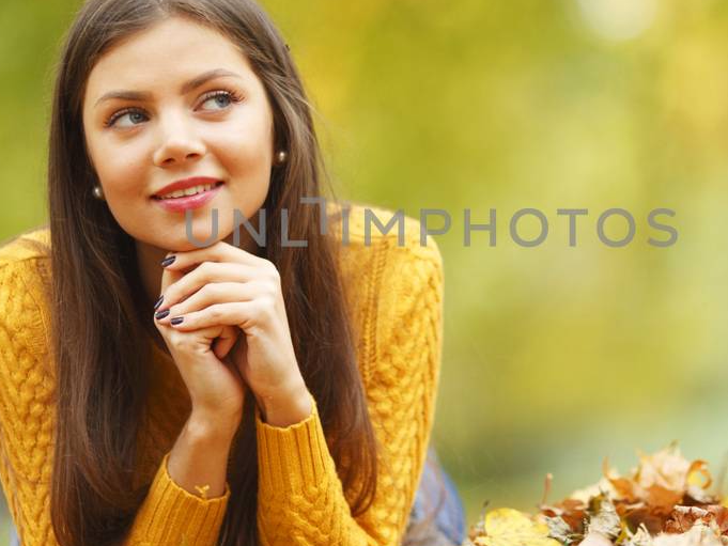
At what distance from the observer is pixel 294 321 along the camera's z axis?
2.77m

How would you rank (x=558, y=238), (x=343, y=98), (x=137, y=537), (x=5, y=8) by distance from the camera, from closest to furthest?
1. (x=137, y=537)
2. (x=5, y=8)
3. (x=343, y=98)
4. (x=558, y=238)

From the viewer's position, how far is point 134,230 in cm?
265

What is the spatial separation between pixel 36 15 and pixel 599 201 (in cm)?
695

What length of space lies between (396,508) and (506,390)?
512 inches

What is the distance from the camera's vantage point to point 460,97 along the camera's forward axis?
35.0 ft

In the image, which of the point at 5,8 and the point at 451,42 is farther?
the point at 451,42

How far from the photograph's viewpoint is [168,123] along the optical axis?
256 centimetres

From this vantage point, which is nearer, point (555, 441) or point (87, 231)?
point (87, 231)

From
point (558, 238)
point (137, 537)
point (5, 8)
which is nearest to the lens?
point (137, 537)

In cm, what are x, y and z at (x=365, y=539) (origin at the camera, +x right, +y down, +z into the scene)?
(0, 46, 268)

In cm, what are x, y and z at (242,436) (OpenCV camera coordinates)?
(-22, 30, 281)

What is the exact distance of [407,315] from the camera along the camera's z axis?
2.87 metres

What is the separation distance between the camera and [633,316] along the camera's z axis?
48.6 ft

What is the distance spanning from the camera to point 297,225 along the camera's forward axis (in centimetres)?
279

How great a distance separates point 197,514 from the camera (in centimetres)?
257

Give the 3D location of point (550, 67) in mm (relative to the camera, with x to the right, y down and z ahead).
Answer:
(1465, -1616, 11989)

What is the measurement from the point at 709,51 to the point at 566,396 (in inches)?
214

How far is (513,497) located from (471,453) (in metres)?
5.10

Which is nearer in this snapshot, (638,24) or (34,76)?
(34,76)

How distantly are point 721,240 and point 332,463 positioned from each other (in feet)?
60.7

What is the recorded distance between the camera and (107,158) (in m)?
2.61

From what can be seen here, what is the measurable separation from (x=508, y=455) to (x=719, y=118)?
7643mm
